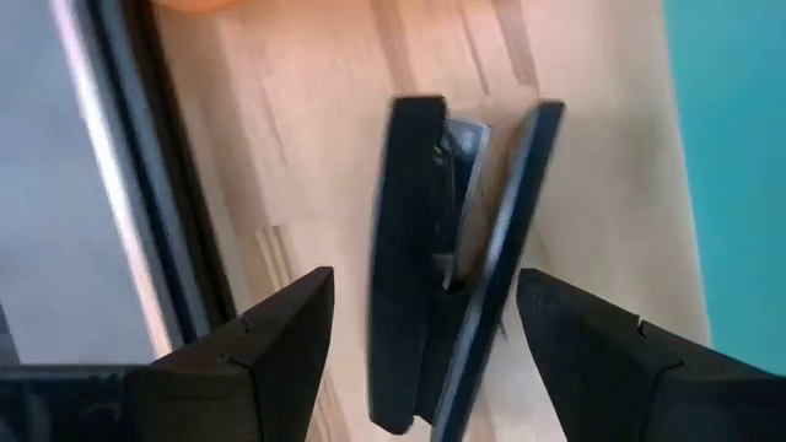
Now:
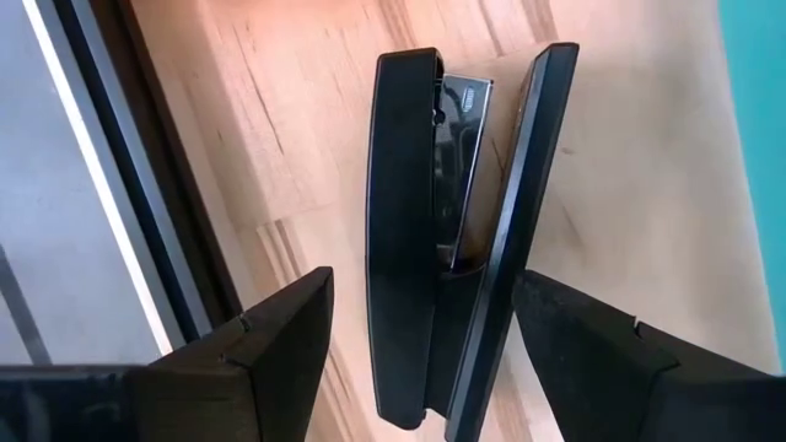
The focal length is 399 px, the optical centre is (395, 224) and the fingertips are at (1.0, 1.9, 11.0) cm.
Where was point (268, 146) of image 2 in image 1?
[272, 156]
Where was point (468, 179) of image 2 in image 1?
[462, 207]
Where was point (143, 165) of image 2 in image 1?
[156, 168]
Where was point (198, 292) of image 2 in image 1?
[198, 292]
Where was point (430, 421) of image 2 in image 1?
[416, 427]
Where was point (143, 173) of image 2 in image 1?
[154, 176]
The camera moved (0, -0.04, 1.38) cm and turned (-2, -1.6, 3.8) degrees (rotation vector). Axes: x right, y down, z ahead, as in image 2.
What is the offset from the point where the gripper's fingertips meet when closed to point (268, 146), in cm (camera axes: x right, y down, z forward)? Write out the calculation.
Same point in image 1: (272, 156)
Lens distortion: small
Without the rotation = (272, 156) rotated by (2, 1.6, -3.8) degrees = (279, 150)
Parallax in x = 279 − 268 = 11 px
Pixels from centre = 279 − 395 = -116 px
Depth = (focal length × move right − pixels from centre × move ahead) ÷ parallax = (399 × 0 − (-116) × 1.38) ÷ 11 = (0 − (-160.08)) ÷ 11 = 160.08 ÷ 11 = 14.6 cm
Right of the camera = (x − centre x) × depth ÷ focal length = (268 − 395) × 14.6 ÷ 399 = -4.6 cm
Down from the camera = (y − centre y) × depth ÷ focal length = (146 − 224) × 14.6 ÷ 399 = -2.9 cm
From the fingertips = (right, down, depth) − fingertips = (-4.6, -2.9, 14.6) − (1.0, 1.9, 11.0) = (-5.6, -4.8, 3.6) cm
Between the fingers? no
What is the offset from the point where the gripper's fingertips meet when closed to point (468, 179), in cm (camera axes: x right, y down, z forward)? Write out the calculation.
Same point in image 1: (462, 207)
Lens distortion: small
Without the rotation = (462, 207) rotated by (2, 1.6, -3.8) degrees = (472, 188)
Parallax in y = 188 − 179 = 9 px, too small to triangulate
Estimated depth ≈ 11.3 cm
Right of the camera = (x − centre x) × depth ÷ focal length = (468 − 395) × 11.3 ÷ 399 = 2.1 cm
Down from the camera = (y − centre y) × depth ÷ focal length = (179 − 224) × 11.3 ÷ 399 = -1.3 cm
From the fingertips = (right, down, depth) − fingertips = (2.1, -1.3, 11.3) − (1.0, 1.9, 11.0) = (1.1, -3.2, 0.3) cm
Between the fingers? no
